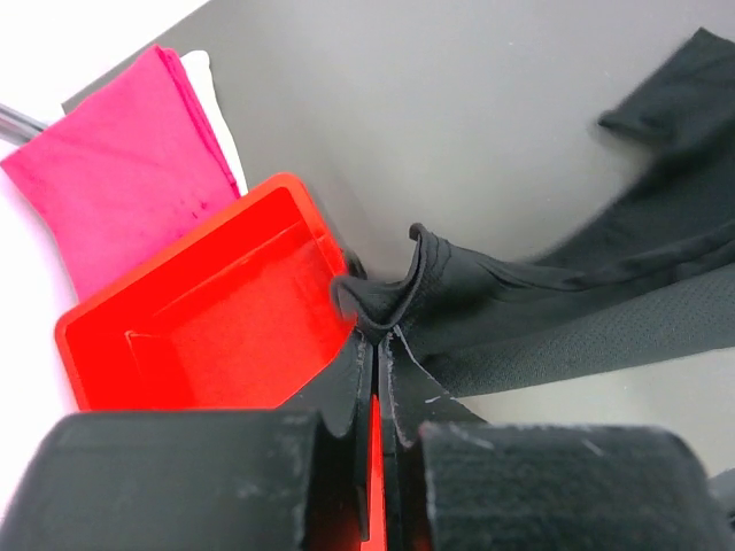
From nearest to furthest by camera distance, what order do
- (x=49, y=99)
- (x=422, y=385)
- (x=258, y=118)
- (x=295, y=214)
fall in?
(x=422, y=385) < (x=295, y=214) < (x=258, y=118) < (x=49, y=99)

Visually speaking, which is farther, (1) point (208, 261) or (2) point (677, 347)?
(1) point (208, 261)

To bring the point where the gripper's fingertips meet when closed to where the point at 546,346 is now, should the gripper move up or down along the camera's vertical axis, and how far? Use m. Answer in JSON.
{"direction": "down", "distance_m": 0.042}

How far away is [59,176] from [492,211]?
1.552 feet

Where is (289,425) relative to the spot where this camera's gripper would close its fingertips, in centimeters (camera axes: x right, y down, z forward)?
(-0.7, -0.7, -11.4)

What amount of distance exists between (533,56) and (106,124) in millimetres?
455

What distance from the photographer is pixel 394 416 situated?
0.250ft

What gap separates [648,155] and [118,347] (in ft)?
1.864

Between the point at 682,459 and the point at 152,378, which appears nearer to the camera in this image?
the point at 682,459

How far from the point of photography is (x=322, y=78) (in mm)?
495

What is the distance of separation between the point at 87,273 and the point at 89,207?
2.91 inches

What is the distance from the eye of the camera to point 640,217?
0.395m

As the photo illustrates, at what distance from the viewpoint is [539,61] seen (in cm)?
44.3

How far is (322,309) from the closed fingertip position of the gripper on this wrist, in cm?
31.3

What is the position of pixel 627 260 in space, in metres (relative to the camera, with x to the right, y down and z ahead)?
(0.221, -0.014, 0.386)

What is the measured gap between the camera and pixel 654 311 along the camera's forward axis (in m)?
0.373

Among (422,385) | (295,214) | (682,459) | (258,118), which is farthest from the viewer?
(258,118)

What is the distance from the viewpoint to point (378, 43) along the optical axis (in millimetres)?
486

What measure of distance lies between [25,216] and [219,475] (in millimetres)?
643

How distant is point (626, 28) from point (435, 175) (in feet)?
0.755

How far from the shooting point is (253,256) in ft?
1.573

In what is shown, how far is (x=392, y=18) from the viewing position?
486mm

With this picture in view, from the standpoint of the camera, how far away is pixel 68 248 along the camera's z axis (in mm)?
504

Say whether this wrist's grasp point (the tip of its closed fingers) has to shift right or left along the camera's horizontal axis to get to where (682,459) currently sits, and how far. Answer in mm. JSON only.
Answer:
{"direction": "right", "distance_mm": 21}

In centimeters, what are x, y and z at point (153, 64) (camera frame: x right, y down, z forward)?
(-23.2, -22.3, 46.8)

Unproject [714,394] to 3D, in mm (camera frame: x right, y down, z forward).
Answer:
(288, 100, 374)

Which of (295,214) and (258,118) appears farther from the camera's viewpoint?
(258,118)
